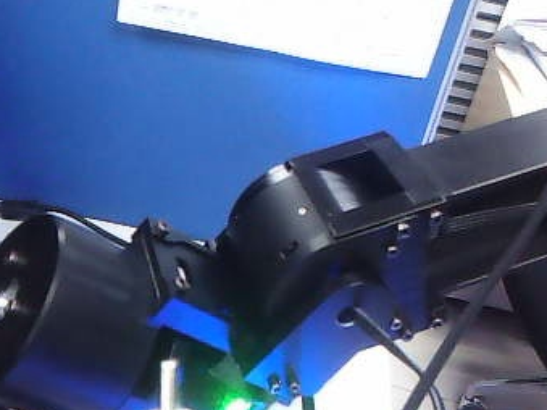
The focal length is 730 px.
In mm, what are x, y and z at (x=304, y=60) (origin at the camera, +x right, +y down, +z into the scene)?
(29, -135, 680)

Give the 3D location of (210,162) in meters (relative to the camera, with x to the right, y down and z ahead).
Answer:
(-0.065, -0.044, 0.750)

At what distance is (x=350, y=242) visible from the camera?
0.236 m

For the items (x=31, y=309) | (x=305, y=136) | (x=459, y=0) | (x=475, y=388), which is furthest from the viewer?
(x=475, y=388)

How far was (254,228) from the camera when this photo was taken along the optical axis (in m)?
0.259

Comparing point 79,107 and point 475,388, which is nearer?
point 79,107

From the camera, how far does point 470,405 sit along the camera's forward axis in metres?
1.639

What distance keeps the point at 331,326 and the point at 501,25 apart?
1825mm

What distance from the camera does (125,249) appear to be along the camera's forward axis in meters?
0.237

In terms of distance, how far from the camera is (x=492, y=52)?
6.002 feet

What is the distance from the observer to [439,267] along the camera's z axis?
0.249 meters

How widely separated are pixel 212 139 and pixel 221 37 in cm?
11.0

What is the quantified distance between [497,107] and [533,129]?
5.109ft

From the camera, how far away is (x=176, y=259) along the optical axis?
246 mm

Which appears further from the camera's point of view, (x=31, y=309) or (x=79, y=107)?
(x=79, y=107)

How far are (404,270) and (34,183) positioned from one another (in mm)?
625

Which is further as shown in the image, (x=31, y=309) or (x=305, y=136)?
(x=305, y=136)

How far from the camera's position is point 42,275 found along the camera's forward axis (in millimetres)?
235

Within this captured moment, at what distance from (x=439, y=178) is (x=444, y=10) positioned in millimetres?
438

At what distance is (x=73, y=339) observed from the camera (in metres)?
0.211

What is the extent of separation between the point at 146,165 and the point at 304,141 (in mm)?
169

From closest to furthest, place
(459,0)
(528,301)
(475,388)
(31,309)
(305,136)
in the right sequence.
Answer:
(31,309)
(459,0)
(305,136)
(528,301)
(475,388)

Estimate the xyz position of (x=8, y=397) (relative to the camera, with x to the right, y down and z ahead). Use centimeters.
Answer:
(-7.7, 5.6, 21.5)
